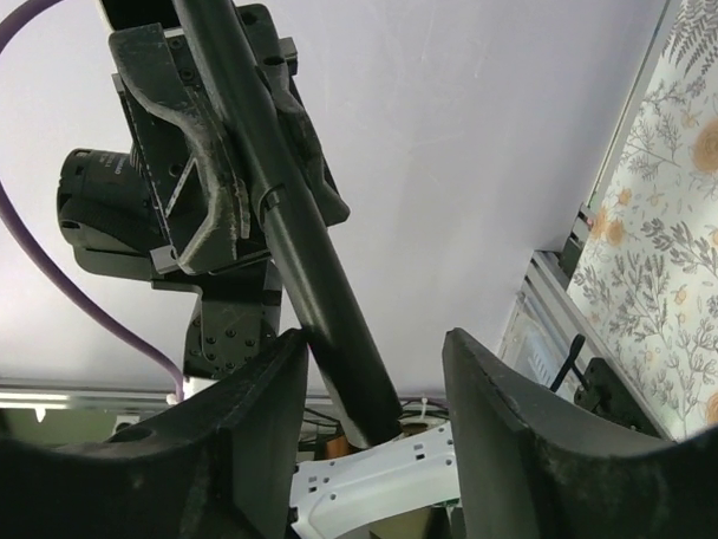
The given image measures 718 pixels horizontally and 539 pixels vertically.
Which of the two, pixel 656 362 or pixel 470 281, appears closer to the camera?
pixel 656 362

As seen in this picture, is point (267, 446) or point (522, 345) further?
point (522, 345)

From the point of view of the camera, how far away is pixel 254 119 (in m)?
0.128

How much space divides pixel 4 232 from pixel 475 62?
610 mm

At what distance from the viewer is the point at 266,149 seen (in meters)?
0.127

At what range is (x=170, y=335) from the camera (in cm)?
74.4

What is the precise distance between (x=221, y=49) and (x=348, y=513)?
42.2 centimetres

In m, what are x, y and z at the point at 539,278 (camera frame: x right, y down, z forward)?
(0.251, 0.012, 0.702)

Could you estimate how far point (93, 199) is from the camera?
0.895 ft

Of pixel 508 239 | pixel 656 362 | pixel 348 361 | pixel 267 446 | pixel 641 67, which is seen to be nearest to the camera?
pixel 267 446

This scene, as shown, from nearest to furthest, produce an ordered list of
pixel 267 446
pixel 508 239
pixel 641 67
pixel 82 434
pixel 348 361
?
pixel 267 446 < pixel 348 361 < pixel 641 67 < pixel 508 239 < pixel 82 434

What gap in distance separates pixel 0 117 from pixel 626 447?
69.6 centimetres

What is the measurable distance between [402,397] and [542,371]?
0.861ft

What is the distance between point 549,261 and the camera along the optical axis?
698 mm

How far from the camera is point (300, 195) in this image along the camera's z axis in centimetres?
12.5

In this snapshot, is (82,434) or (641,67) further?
(82,434)

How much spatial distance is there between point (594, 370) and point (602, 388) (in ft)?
0.080

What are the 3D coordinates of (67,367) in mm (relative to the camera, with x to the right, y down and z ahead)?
(-430, 144, 766)

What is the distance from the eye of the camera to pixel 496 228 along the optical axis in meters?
0.700

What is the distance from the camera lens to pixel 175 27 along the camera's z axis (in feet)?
0.780

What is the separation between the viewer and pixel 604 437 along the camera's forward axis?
0.222 feet

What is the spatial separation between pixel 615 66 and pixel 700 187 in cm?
23.9

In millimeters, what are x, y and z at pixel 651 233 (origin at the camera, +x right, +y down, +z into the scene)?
(282, -35, 480)
